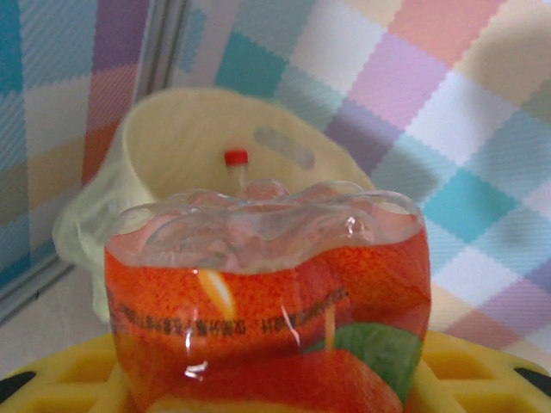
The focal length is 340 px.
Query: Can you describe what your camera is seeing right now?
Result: A clear plastic bottle with a red and orange label is held upside down or base-up close to the camera, between yellow gripper fingers. Behind it is a cream-colored bin with a plastic bag around it and something with a red cap inside. The surfaces behind are covered in a colorful checked pattern.
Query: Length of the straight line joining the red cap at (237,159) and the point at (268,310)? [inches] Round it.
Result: 15
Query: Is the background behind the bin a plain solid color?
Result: No, it has a multicolored checked pattern.
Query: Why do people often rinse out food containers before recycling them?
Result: Rinsing removes leftover food that could smell, attract pests or contaminate other recyclables.
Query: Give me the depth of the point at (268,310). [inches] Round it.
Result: 2
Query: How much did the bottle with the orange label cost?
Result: I can't tell from the photo.
